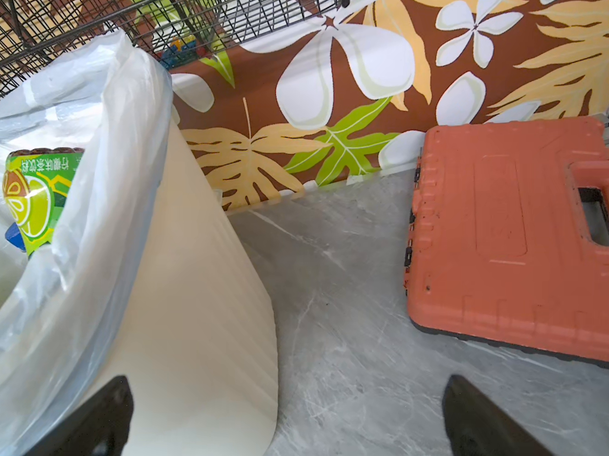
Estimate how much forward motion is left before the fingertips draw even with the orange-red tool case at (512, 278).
about 168 mm
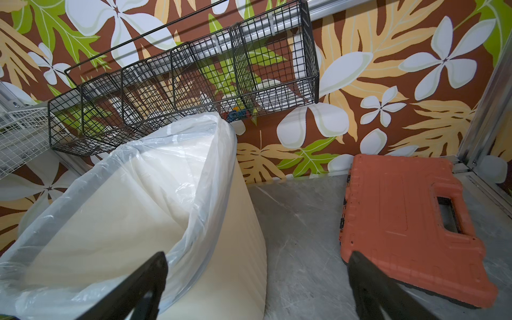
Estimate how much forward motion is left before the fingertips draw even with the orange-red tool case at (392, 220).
about 192 mm
